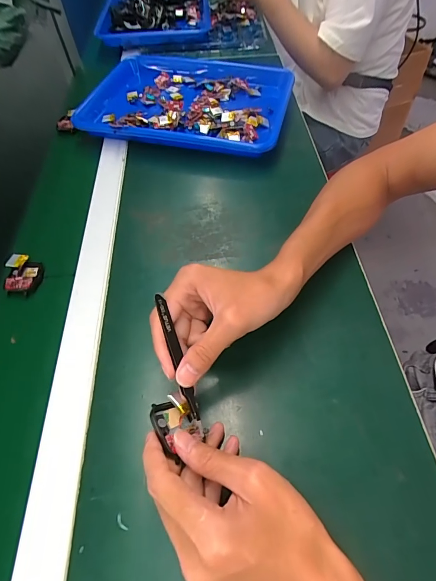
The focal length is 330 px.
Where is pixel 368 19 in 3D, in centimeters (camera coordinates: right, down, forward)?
(27.5, -49.6, 61.1)

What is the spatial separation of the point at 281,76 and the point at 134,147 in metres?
0.302

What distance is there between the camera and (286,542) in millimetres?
200

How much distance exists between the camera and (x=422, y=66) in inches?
48.62

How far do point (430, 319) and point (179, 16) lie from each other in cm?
113.2

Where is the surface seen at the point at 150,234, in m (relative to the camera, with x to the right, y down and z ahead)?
(-0.088, -0.074, 0.437)

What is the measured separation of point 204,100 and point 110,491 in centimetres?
57.8

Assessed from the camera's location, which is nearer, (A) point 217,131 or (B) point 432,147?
(B) point 432,147

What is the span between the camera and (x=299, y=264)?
0.309m

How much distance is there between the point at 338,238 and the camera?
36.3 centimetres

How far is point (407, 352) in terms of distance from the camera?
1.058 metres

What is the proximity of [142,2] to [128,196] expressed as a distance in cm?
59.7

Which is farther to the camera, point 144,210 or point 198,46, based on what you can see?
point 198,46

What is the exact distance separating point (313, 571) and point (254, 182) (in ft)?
1.451

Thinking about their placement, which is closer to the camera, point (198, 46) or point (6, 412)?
point (6, 412)

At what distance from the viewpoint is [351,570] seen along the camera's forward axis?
207 mm

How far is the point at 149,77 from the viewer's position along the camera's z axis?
0.617 metres

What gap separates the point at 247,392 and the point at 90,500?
15.8 cm

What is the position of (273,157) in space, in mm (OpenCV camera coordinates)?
(85, -203, 510)

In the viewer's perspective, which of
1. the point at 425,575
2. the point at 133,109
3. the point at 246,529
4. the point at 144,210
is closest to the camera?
the point at 246,529

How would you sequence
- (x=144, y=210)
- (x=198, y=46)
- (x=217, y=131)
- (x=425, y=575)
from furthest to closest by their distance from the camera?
(x=198, y=46) → (x=217, y=131) → (x=144, y=210) → (x=425, y=575)

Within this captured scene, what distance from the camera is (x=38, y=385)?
64.1cm

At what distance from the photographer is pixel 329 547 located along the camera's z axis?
0.211 meters
